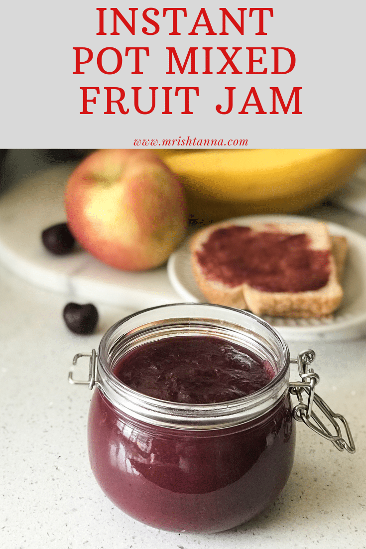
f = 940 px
the dark purple jam at [191, 456] to the glass jar at [196, 437] straight line	0.9 cm
the dark purple jam at [191, 456] physical width	9.5 cm
the glass jar at [196, 437] measured width	10.5 cm
the red apple at [125, 208] depth from viewpoint	67.0 cm
breadth of the red apple at [125, 208]	8.4 cm
the dark cherry at [80, 318] aperture needed	2.2 cm
the dark cherry at [80, 318] distance to camera	61.3 cm
